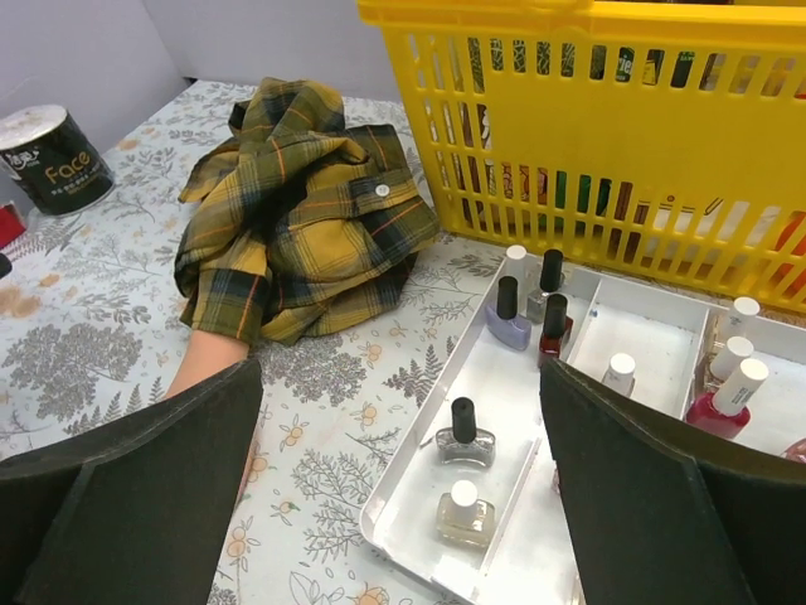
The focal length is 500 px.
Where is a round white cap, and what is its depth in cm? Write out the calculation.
Position in the image: (737, 349)
Opposite edges: (712, 374), (747, 339)
Size in pixels = sqrt((747 - 712)**2 + (374 - 339)**2) = 49 px
Real size ~ 3.2 cm
Depth = focal length * real size / size in pixels = 500 * 3.2 / 49 = 32.7 cm
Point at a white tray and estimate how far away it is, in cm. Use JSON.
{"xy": [664, 328], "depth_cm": 40.0}
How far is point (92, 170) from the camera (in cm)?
62.8
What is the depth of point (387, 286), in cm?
43.9
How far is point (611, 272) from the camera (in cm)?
44.3
